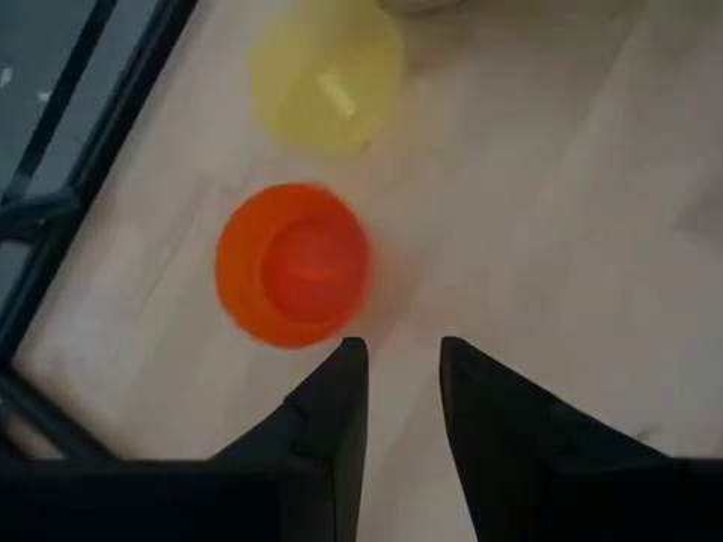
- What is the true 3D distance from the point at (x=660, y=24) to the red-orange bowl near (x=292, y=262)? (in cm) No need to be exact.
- My estimate is 32 centimetres.
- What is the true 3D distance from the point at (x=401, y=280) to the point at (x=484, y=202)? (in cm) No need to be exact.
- My estimate is 8 centimetres.
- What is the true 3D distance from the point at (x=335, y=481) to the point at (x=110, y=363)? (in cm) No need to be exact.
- My estimate is 42 centimetres.
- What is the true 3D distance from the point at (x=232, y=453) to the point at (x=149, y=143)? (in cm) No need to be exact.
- My estimate is 43 centimetres.
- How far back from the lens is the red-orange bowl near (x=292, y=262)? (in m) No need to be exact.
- 0.39 metres from the camera.
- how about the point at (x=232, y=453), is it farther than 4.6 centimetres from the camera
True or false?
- true
